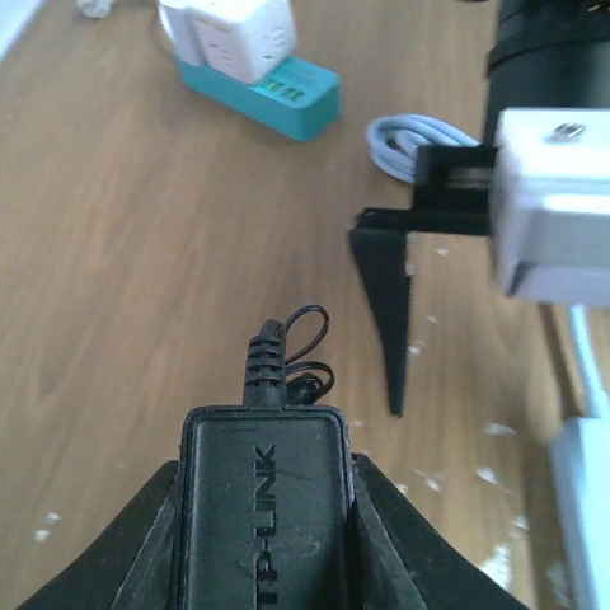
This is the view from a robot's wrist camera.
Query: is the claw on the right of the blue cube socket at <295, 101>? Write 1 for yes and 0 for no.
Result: 0
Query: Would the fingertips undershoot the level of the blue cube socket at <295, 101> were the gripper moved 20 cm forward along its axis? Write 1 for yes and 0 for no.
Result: 1
